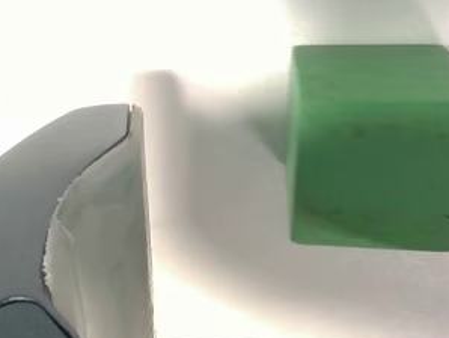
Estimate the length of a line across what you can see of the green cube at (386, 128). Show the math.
Real span ≈ 5.1 cm
Opposite edges: (381, 246), (391, 46)
Span in pixels = √((391 − 381)² + (246 − 46)²) = 200 px
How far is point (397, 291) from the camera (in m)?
0.197
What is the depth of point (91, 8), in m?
0.167
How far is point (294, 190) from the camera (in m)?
0.137
